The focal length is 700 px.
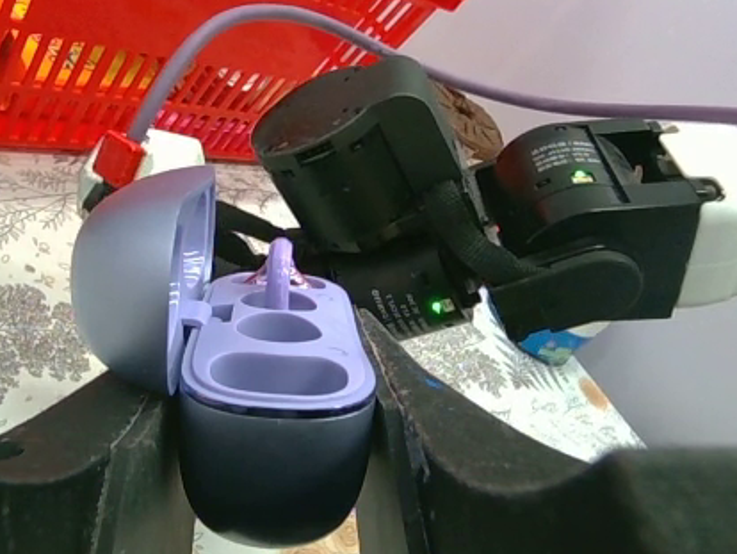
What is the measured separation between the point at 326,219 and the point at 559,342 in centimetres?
52.7

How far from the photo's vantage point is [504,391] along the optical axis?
0.681m

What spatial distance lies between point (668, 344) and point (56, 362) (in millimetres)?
657

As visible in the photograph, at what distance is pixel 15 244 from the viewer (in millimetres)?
424

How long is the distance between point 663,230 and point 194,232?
0.658ft

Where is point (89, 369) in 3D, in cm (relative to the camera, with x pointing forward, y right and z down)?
(40.2, -16.6, 5.5)

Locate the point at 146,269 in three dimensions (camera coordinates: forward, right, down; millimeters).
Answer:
(85, -28, -1)

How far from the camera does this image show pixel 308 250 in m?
0.306

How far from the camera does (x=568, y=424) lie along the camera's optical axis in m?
0.713

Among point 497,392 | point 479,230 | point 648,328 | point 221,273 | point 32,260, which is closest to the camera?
point 479,230

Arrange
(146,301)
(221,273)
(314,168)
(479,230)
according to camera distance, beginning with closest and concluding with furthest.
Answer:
(146,301)
(314,168)
(479,230)
(221,273)

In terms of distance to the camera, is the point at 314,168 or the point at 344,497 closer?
the point at 344,497

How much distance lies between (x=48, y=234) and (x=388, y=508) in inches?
16.50

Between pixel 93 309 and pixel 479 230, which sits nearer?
pixel 93 309

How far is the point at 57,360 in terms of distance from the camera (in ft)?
1.283

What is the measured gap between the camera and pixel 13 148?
47.6cm

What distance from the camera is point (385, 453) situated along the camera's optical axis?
95 mm

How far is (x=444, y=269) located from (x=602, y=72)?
629 millimetres

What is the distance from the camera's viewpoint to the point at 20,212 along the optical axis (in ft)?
1.454

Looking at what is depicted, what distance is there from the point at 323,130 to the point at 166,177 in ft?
0.495

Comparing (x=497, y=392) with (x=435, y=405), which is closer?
(x=435, y=405)

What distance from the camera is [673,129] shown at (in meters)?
0.302

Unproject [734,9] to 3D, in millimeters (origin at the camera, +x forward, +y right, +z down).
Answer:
(741, 371, -273)
